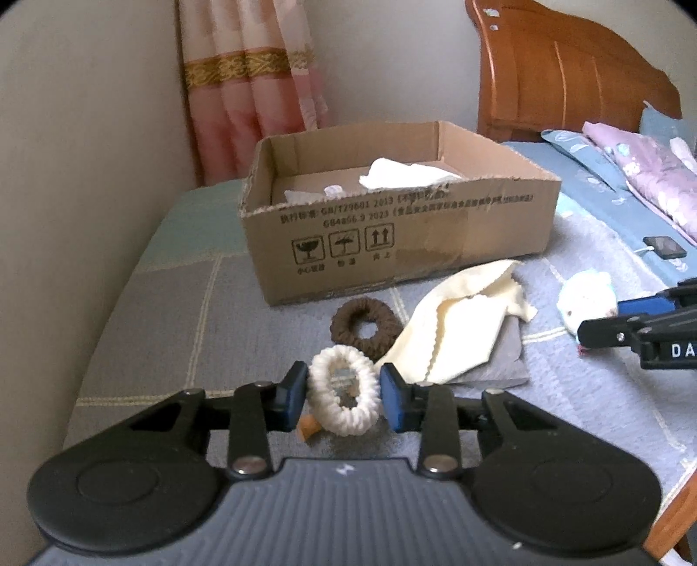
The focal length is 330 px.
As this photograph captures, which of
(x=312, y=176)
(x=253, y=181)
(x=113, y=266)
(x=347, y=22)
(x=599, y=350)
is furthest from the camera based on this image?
(x=347, y=22)

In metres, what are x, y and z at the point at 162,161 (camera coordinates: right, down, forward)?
(-0.305, -0.220, 0.448)

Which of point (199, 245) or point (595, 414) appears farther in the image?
point (199, 245)

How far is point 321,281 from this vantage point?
0.231 metres

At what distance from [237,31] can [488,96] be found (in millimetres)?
845

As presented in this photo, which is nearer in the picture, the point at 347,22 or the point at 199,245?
the point at 199,245

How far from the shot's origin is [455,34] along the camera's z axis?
2.823ft

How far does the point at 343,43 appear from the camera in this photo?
2.803ft

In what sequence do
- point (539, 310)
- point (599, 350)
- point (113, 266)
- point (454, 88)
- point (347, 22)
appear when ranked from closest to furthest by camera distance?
point (599, 350) < point (539, 310) < point (113, 266) < point (347, 22) < point (454, 88)

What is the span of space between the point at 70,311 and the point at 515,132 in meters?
1.284

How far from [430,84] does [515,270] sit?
3.480ft

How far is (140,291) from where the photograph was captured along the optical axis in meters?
0.267

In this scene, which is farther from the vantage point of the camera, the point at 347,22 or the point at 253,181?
the point at 347,22

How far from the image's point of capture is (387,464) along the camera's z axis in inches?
2.38

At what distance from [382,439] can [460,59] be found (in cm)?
129.3

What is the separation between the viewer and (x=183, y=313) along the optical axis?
24.0 centimetres

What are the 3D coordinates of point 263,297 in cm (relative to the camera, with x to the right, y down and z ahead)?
(-6.4, 0.4, 24.7)

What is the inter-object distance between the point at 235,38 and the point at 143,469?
2.481 feet

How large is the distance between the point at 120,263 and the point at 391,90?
1.059 meters

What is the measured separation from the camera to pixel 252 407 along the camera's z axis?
8.5 cm

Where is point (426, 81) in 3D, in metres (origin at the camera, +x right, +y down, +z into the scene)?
(0.298, -0.774, 0.977)

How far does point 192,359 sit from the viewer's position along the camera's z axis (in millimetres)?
204

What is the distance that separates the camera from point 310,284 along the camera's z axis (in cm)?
23.0
